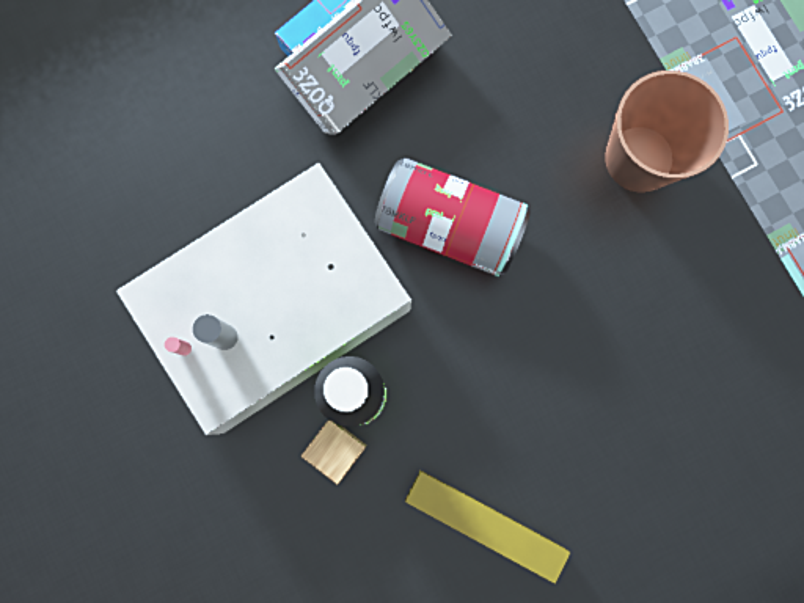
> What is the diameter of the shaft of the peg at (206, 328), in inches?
0.8
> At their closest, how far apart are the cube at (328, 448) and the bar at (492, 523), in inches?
2.0
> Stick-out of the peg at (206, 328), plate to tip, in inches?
2.5
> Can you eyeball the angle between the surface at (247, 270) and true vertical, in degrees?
90
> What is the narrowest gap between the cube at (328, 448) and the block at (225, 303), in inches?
1.7
